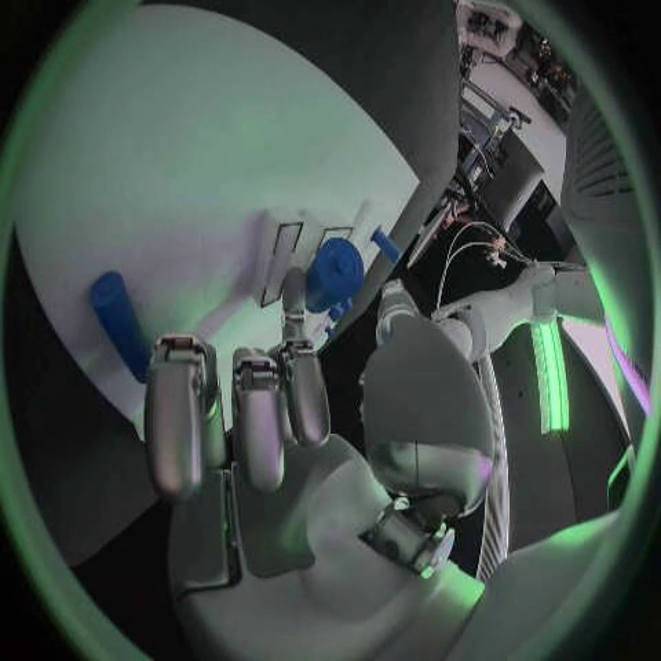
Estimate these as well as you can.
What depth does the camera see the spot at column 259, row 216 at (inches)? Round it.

Around 3 inches.

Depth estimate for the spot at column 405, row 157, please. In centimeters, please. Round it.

16 centimeters or so.

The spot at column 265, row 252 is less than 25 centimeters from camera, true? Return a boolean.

true

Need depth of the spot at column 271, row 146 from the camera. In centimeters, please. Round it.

Roughly 7 centimeters from the viewpoint.

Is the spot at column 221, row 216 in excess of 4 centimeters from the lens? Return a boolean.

true

